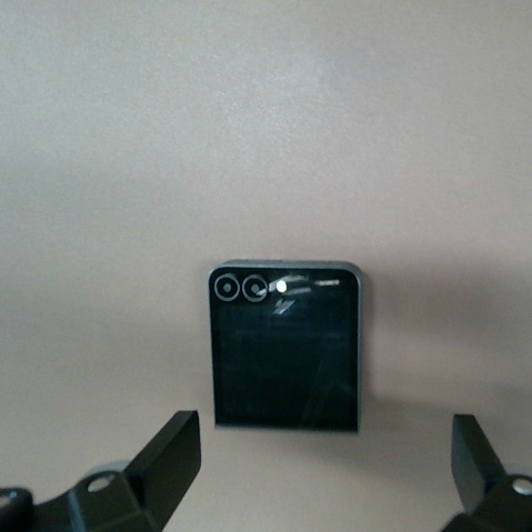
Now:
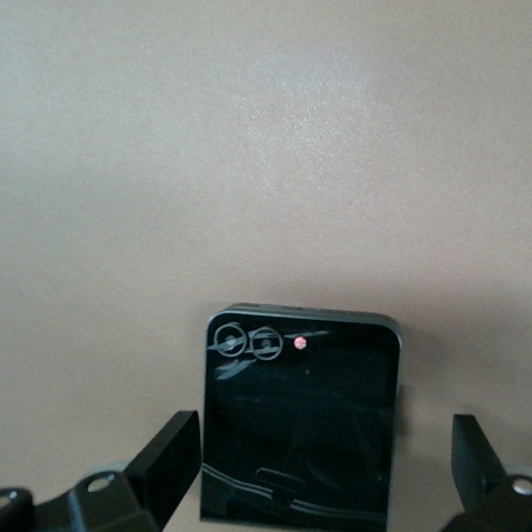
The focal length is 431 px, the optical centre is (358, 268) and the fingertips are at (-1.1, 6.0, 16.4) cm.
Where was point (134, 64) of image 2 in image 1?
[131, 70]
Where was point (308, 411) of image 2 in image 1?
[291, 339]
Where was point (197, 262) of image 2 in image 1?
[196, 229]
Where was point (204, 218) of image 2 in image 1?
[199, 193]
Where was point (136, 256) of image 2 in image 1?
[145, 227]
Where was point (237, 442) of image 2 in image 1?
[238, 366]
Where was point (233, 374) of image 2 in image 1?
[231, 314]
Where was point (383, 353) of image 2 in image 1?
[346, 294]
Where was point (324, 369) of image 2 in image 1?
[301, 307]
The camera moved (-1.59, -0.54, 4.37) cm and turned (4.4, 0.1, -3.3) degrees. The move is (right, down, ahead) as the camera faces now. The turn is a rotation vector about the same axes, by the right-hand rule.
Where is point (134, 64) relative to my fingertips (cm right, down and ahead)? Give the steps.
In image 1: (131, 70)
Lens distortion: small
Without the rotation = (131, 70) rotated by (-4.4, -0.1, 3.3) degrees = (148, 96)
Shift in y = 96 - 64 = 32 px
Pixels from centre = 96 - 268 = -172 px
Depth = (focal length * move down - pixels from centre * move ahead) / shift = (431 * (-0.54) - (-172) * 4.37) / 32 = (-232.74 - (-751.64)) / 32 = 518.9 / 32 = 16.2 cm
Right of the camera = (x - centre x) * depth / focal length = (134 - 358) * 16.2 / 431 = -8.4 cm
Down from the camera = (y - centre y) * depth / focal length = (64 - 268) * 16.2 / 431 = -7.7 cm
From the fingertips = (right, down, depth) - fingertips = (-8.4, -7.7, 16.2) - (-1.1, 6.0, 16.4) = (-7.3, -13.7, -0.2) cm
If I closed now, would that point be between the fingertips? no
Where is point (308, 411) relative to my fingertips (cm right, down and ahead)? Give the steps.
In image 1: (291, 339)
Lens distortion: small
Without the rotation = (291, 339) rotated by (-4.4, -0.1, 3.3) degrees = (284, 369)
Shift in y = 369 - 411 = -42 px
Pixels from centre = 369 - 268 = 101 px
Depth = (focal length * move down - pixels from centre * move ahead) / shift = (431 * (-0.54) - 101 * 4.37) / (-42) = (-232.74 - 441.37) / (-42) = -674.11 / (-42) = 16.1 cm
Right of the camera = (x - centre x) * depth / focal length = (308 - 358) * 16.1 / 431 = -1.9 cm
Down from the camera = (y - centre y) * depth / focal length = (411 - 268) * 16.1 / 431 = 5.3 cm
From the fingertips = (right, down, depth) - fingertips = (-1.9, 5.3, 16.1) - (-1.1, 6.0, 16.4) = (-0.8, -0.7, -0.3) cm
If I closed now, would that point be between the fingertips? yes
